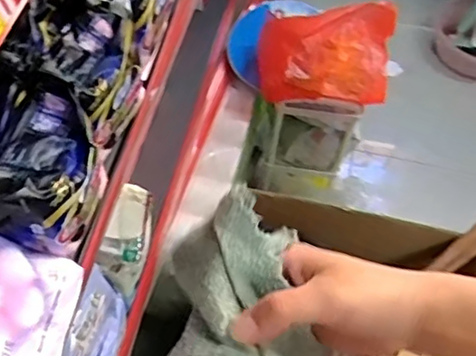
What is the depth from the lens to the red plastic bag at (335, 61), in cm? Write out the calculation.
Opposite edges: (258, 53), (387, 53)
Actual size parallel to the image plane ≈ 27.5 cm
Size in pixels = 387 − 258 = 129 px
Focal length ≈ 580 px
Depth = focal length × actual size ÷ size in pixels = 580 × 27.5 ÷ 129 = 123.6 cm
